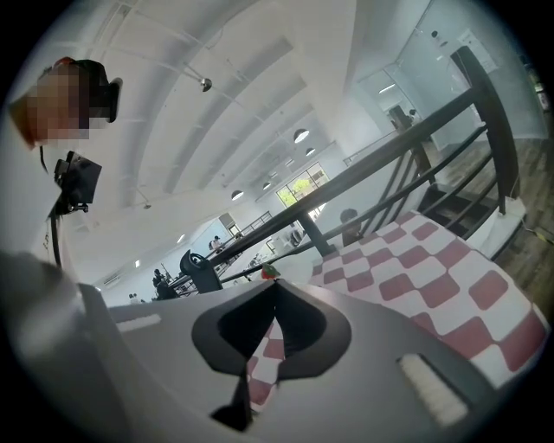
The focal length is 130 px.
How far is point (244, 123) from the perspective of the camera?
348.0cm

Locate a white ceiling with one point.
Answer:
(260, 69)

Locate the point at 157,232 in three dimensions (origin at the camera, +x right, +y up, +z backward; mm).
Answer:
(-4110, -501, -3583)

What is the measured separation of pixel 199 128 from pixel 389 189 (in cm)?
443.0

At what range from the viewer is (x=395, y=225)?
465 mm

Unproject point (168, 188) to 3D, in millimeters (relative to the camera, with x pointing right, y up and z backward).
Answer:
(-3849, 1050, -3794)

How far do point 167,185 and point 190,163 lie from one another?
1.204m

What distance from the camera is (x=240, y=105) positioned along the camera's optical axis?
278.8cm

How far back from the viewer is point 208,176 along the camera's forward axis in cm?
472.8

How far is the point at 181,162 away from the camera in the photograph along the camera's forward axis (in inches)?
132.39

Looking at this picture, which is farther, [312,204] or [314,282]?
[312,204]

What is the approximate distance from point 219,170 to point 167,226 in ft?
9.295

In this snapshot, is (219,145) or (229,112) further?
(219,145)

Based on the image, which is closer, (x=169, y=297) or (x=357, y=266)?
(x=357, y=266)

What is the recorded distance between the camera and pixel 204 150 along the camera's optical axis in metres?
3.522

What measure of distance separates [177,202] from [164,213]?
2.127 ft

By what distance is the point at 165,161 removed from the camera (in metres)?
2.860

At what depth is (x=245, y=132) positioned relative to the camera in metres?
3.878
